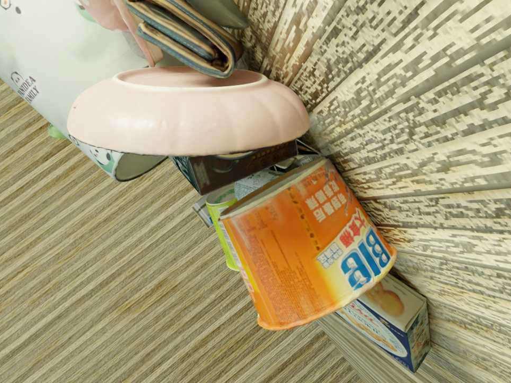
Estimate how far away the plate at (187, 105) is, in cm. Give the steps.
Edge pixels: (69, 112), (307, 112)
Physical span ≈ 19.3 cm
Span in the image = 307 − 69 = 238 px
Focal length ≈ 490 px
Distance from the camera = focal length × physical span ÷ span in the image = 490 × 19.3 ÷ 238 = 39.7 cm
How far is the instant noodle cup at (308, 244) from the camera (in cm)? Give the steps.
Edge pixels: (257, 321), (396, 251)
Physical span ≈ 14.8 cm
Span in the image = √((396 − 257)² + (321 − 251)²) = 156 px
Distance from the camera = focal length × physical span ÷ span in the image = 490 × 14.8 ÷ 156 = 46.5 cm
